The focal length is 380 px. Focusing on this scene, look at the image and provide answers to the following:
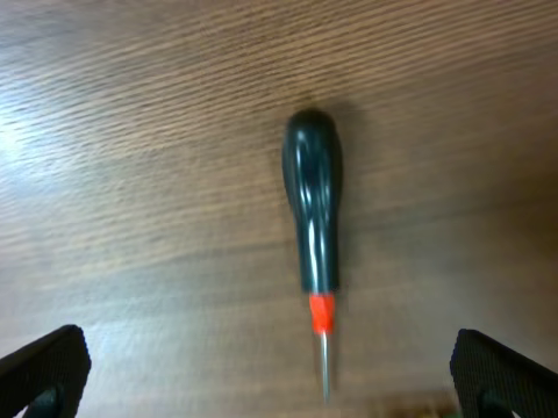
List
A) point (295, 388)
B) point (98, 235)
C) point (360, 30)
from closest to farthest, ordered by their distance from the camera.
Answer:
point (360, 30), point (98, 235), point (295, 388)

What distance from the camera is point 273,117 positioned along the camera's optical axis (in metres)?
0.150

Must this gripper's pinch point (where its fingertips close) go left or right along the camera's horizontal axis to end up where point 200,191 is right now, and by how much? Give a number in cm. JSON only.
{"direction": "left", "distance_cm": 3.2}

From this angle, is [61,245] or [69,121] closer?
[69,121]

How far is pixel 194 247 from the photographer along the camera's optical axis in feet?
0.566

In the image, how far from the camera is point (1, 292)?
7.26 inches

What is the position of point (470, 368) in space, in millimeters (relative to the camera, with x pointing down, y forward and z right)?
(37, 87, 44)

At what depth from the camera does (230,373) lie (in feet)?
0.655

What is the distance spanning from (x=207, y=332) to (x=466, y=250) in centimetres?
13.0

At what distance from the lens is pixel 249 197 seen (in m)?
0.163

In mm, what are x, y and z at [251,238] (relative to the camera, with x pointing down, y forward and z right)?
(13, 170, -12)

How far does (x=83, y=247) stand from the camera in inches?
6.85

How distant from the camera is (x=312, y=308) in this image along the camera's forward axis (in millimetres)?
170

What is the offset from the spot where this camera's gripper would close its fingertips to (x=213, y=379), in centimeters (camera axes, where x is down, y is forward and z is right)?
(5.7, 10.6, -3.3)

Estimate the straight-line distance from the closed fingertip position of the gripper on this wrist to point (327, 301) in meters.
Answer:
0.076

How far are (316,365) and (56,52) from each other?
0.607 ft

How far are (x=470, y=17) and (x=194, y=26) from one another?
0.329 ft

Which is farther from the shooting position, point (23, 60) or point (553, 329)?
point (553, 329)

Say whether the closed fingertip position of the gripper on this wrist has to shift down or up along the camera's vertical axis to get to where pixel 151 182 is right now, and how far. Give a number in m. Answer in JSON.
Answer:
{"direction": "up", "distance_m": 0.046}

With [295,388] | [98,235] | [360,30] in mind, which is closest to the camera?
[360,30]

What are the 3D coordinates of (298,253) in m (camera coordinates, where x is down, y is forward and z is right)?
(0.019, 0.162, 0.008)

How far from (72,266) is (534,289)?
0.715 ft

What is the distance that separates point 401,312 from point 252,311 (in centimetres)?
7.2

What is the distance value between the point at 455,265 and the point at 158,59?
6.07 inches

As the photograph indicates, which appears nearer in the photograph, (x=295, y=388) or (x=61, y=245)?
(x=61, y=245)

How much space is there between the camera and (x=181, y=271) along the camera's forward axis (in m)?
0.177

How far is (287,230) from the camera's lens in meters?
0.168
